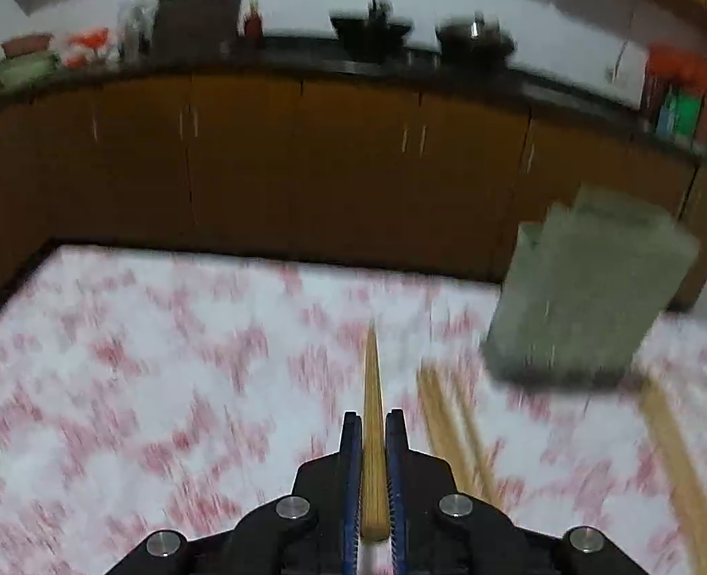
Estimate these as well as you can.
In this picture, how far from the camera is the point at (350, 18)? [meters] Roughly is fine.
Roughly 1.28 m.
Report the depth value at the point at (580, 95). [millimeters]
Roughly 1671 mm.
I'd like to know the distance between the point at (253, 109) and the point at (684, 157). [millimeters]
Roughly 1646 mm.
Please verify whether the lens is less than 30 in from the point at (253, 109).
No.
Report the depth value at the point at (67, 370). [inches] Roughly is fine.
Roughly 10 in.
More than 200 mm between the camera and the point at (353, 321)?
Yes.
